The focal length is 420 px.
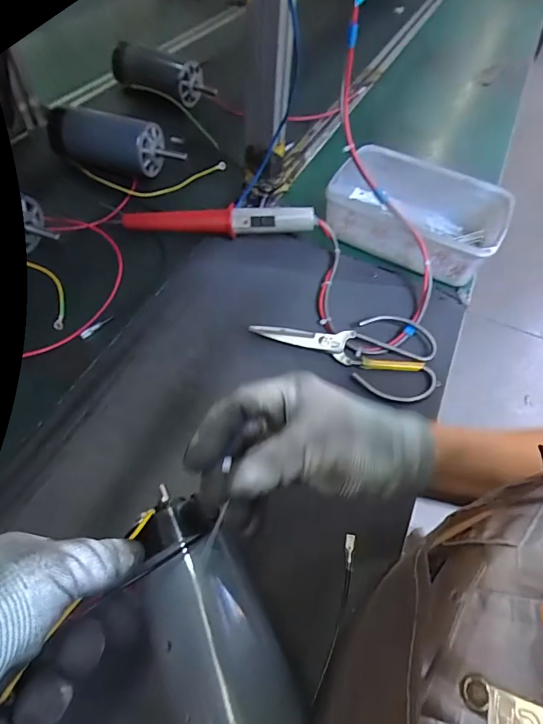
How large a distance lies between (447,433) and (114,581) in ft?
0.746

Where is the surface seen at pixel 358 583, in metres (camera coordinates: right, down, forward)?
(0.071, 0.179, 0.340)

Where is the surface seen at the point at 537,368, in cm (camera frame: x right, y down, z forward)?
(89.7, 2.3, 141.5)

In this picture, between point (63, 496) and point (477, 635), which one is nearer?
point (477, 635)

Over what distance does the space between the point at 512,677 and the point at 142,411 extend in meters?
0.346

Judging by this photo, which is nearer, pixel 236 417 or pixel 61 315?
pixel 236 417

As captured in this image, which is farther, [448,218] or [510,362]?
[510,362]

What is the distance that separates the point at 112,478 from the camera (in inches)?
14.92

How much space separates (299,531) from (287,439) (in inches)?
5.17

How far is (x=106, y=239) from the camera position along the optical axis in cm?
54.0

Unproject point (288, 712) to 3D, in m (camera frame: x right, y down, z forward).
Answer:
(0.010, 0.205, 0.246)

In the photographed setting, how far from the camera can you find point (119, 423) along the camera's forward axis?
15.98 inches

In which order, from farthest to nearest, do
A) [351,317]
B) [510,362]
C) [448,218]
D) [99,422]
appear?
[510,362], [448,218], [351,317], [99,422]

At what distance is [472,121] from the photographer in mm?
1023

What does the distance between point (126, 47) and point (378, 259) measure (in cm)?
67.0

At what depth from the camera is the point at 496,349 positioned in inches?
56.23

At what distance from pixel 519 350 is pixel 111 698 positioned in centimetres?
153.4

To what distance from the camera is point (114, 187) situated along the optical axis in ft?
2.102

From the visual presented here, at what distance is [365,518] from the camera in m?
0.348

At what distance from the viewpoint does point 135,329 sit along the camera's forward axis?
0.476m

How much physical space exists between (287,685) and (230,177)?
0.677 meters

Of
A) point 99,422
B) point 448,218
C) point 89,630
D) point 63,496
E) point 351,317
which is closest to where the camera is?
point 89,630

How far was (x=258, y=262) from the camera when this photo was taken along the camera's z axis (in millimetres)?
554
